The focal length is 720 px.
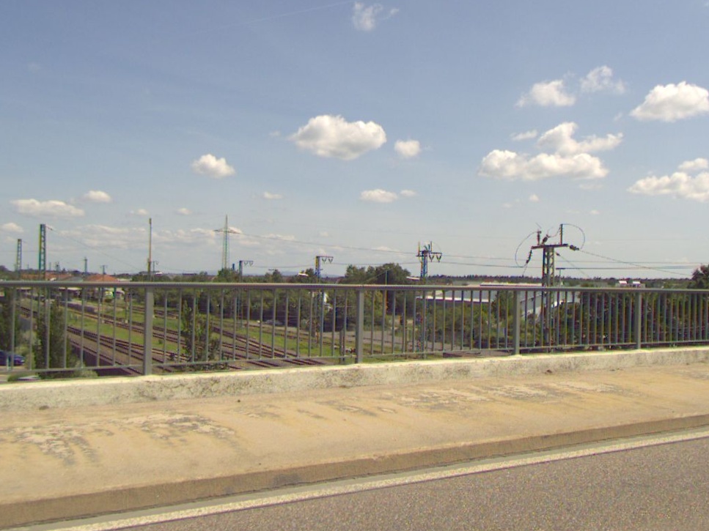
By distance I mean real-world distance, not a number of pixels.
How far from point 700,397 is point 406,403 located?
3334mm

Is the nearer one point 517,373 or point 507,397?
point 507,397

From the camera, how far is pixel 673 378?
923cm

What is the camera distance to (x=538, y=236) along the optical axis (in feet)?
115

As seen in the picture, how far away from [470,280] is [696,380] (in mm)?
3024

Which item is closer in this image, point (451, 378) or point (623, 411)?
point (623, 411)

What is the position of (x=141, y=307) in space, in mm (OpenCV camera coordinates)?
(-2119, 409, 7138)

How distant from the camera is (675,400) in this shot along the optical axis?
7.79 m

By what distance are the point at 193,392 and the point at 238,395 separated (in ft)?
1.47

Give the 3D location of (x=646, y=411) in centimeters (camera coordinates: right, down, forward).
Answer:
(286, 138, 715)

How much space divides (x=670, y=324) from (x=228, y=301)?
764 centimetres

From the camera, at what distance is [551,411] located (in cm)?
689

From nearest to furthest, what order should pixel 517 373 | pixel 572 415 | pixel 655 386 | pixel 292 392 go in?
pixel 572 415
pixel 292 392
pixel 655 386
pixel 517 373

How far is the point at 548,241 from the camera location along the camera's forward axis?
34.7 metres

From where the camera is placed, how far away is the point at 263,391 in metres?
7.51

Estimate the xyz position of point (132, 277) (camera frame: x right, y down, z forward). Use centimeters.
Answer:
(-220, 12, 707)

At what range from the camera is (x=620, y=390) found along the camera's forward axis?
824cm

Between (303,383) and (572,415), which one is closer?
(572,415)

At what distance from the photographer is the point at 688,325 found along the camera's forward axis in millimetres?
11917

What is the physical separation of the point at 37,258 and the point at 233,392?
2121 inches

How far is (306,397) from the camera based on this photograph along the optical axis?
736 cm

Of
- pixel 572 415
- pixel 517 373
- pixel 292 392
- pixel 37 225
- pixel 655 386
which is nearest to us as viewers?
pixel 572 415

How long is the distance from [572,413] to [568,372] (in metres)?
2.77
